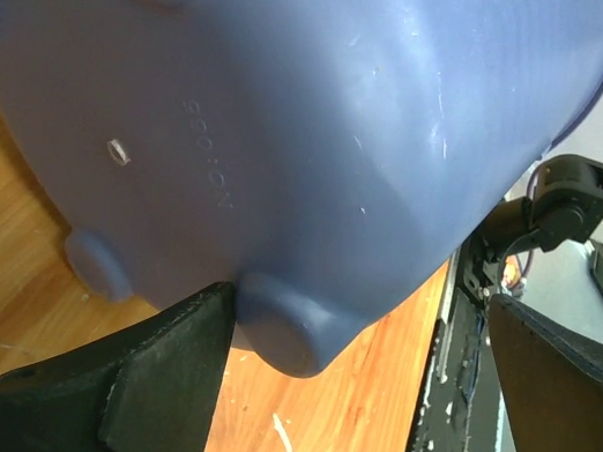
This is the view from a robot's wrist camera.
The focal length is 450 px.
Find: distance between gripper tips and the blue container at (333, 88). Tell me briefly.
7.0 centimeters, roughly.

